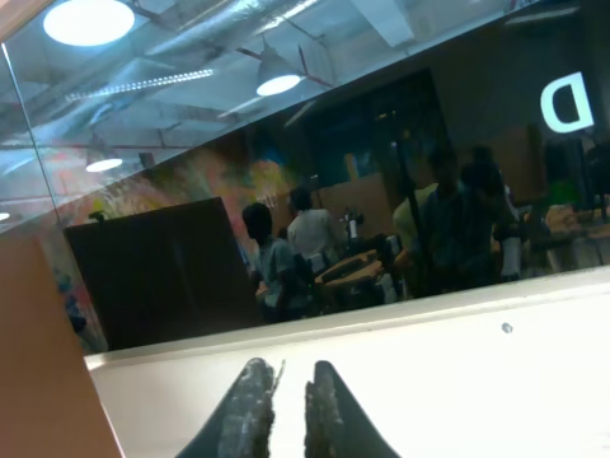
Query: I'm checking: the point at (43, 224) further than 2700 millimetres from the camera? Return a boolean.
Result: False
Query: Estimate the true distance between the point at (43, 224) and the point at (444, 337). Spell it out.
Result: One thousand one hundred forty-one millimetres
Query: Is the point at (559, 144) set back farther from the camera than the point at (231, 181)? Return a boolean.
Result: False
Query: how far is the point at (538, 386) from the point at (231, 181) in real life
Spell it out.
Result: Seven hundred forty-four millimetres
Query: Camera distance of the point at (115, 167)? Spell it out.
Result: One thousand eighty millimetres
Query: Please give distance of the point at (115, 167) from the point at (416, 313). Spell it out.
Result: Eight hundred forty millimetres
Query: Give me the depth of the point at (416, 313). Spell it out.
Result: Seven hundred seventy millimetres
